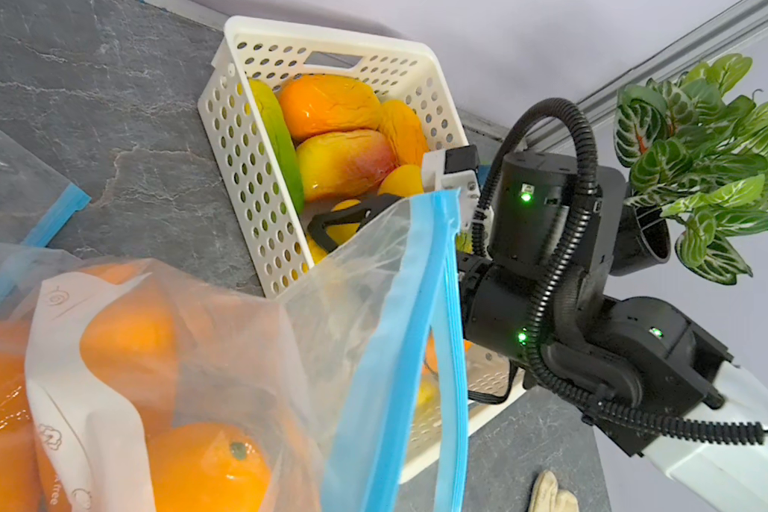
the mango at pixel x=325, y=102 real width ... 2in.
